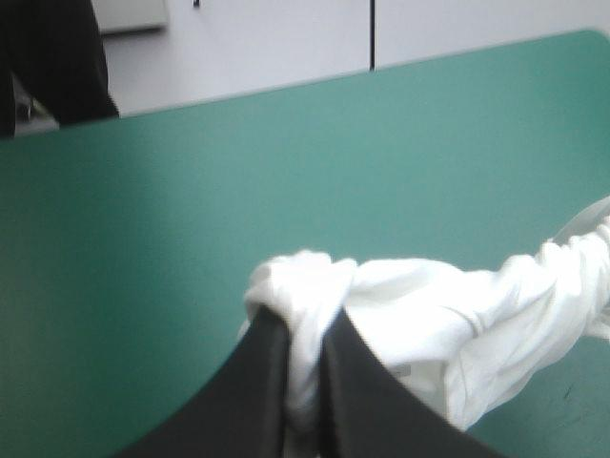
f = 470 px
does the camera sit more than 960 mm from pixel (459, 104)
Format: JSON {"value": false}
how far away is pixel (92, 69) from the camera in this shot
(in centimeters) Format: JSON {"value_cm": 94.0}
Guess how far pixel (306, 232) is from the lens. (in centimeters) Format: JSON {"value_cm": 57.6}
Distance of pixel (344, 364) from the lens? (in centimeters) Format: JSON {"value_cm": 8.4}
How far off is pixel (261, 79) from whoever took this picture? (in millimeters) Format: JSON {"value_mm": 1914}
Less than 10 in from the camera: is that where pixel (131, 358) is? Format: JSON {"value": false}
